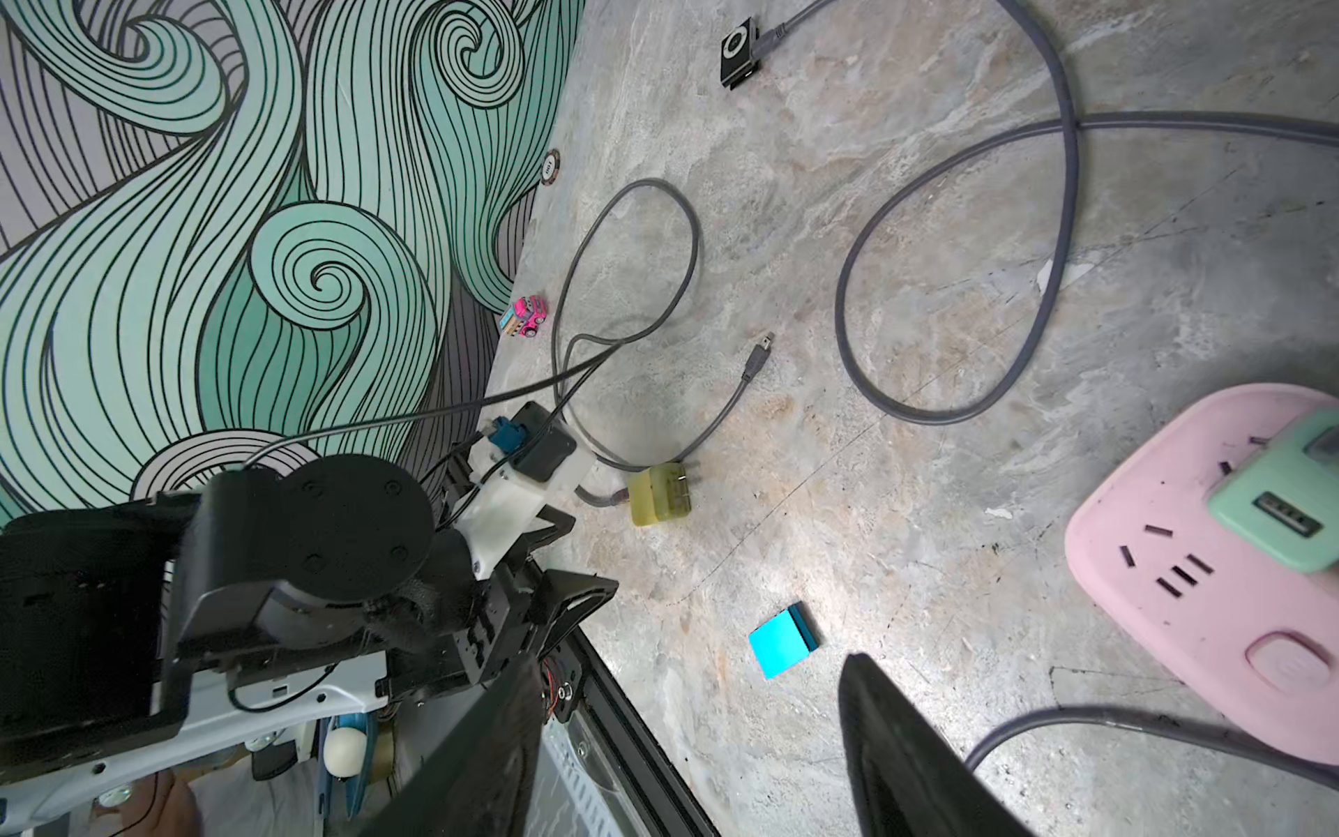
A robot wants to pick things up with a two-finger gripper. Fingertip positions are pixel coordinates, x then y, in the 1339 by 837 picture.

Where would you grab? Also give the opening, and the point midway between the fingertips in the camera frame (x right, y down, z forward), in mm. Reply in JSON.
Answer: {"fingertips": [[766, 602], [807, 681]], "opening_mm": 49, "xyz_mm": [68, 137, 304]}

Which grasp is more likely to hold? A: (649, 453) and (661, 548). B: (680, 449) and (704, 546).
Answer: A

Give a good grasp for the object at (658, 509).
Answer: [[661, 447], [663, 537]]

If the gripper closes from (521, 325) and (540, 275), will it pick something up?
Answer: No

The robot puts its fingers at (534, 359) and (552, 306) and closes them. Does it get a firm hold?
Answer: No

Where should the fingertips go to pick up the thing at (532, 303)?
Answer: [[523, 345], [541, 294]]

